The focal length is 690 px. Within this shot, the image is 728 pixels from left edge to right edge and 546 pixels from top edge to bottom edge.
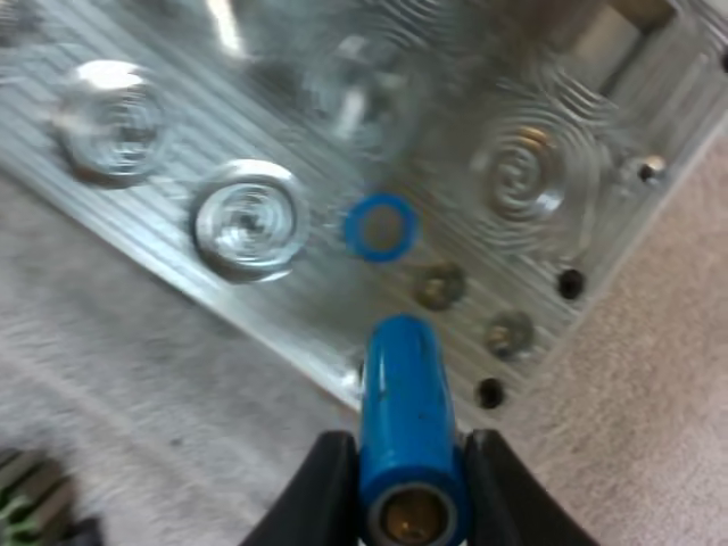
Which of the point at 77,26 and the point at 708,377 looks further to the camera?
the point at 708,377

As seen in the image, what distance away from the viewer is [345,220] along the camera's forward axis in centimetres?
22.6

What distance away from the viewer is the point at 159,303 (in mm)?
275

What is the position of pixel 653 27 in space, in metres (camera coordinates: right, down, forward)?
(0.093, -0.085, 0.232)

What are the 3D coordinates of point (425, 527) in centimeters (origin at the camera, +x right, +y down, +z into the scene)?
(0.8, 3.5, 10.1)

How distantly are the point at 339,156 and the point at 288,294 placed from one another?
4.8 centimetres

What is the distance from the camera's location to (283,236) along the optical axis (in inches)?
8.87

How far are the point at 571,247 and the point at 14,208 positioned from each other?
0.21 meters

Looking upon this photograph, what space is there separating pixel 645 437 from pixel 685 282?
0.225 ft

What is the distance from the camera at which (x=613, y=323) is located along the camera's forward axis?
296 mm

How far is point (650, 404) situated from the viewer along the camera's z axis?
30.1 centimetres

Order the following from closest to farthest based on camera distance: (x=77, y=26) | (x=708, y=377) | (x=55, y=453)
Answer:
(x=77, y=26) < (x=55, y=453) < (x=708, y=377)

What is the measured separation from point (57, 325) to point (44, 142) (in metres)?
0.08

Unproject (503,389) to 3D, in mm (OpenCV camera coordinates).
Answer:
(44, 36, 235)

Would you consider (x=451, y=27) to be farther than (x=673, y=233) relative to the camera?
No

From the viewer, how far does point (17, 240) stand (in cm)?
26.8

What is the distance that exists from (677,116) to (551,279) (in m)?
0.07

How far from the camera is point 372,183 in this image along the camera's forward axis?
0.23 m

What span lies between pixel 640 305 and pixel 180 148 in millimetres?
198

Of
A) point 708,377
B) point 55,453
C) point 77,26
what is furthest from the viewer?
point 708,377

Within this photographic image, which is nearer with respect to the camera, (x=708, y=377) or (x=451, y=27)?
(x=451, y=27)

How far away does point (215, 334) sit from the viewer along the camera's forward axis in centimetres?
27.9

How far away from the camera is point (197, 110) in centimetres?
22.0
